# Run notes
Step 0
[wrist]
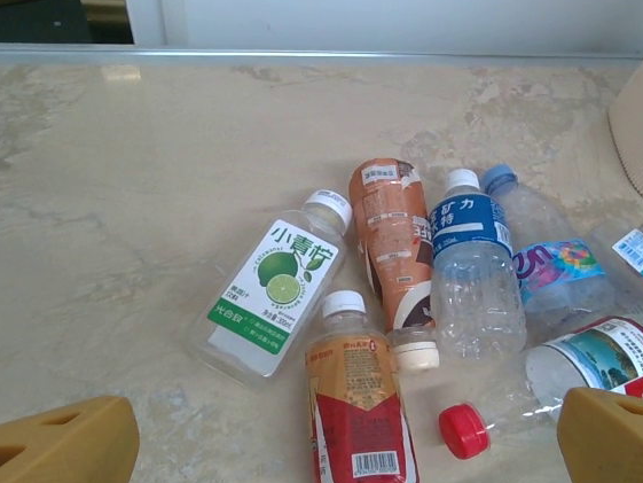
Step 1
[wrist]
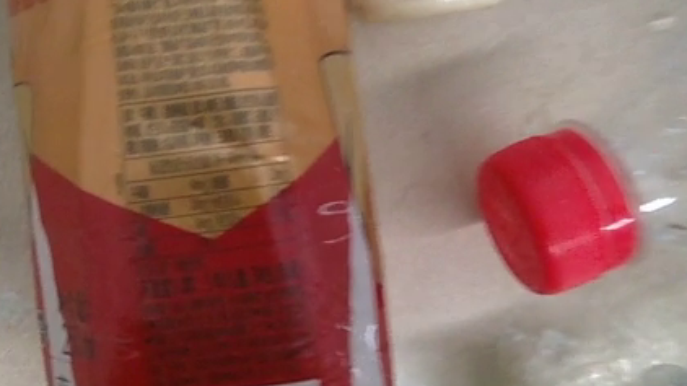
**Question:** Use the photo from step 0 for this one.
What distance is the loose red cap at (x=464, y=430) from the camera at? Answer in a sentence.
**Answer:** I'd say 0.279 metres.

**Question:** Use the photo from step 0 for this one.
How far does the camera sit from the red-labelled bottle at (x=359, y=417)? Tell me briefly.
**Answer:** 0.250 metres.

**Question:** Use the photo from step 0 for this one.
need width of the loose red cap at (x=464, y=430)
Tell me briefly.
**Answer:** Roughly 0.030 metres.

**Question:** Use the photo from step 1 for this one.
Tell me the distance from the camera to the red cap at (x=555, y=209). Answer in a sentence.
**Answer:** I'd estimate 0.119 metres.

